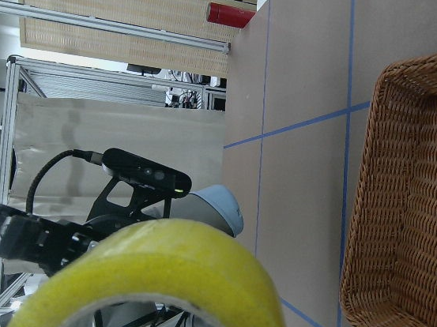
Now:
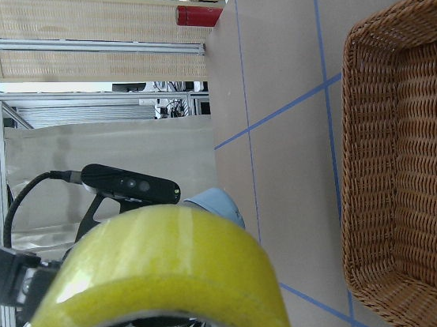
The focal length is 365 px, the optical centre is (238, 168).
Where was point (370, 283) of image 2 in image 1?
[364, 310]
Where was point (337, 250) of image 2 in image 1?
[333, 271]
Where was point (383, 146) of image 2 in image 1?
[398, 182]
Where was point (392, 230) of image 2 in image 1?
[393, 263]
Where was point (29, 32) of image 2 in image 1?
[58, 2]
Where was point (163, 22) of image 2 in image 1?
[192, 14]
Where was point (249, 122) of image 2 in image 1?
[264, 129]
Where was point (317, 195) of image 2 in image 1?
[322, 214]
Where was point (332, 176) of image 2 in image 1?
[340, 199]
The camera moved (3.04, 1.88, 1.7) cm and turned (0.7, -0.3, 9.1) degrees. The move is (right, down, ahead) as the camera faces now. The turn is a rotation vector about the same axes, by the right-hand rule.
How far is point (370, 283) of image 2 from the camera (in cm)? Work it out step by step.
Match in image 1: (364, 310)
Lens distortion: small
Corrected for the turn = (364, 310) rotated by (-0.7, 0.3, -9.1) degrees = (388, 293)
Parallax in x = 388 - 370 = 18 px
Pixels from centre = 388 - 238 = 150 px
Depth = (focal length · move right - pixels from centre · move ahead) / parallax = (365 · 3.04 - 150 · 1.7) / 18 = (1109.6 - 255) / 18 = 854.6 / 18 = 47.5 cm
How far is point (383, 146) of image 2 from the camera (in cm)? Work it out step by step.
Match in image 1: (398, 182)
Lens distortion: small
Corrected for the turn = (398, 182) rotated by (-0.7, 0.3, -9.1) degrees = (401, 161)
Parallax in x = 401 - 383 = 18 px
Pixels from centre = 401 - 238 = 163 px
Depth = (focal length · move right - pixels from centre · move ahead) / parallax = (365 · 3.04 - 163 · 1.7) / 18 = (1109.6 - 277.1) / 18 = 832.5 / 18 = 46.2 cm
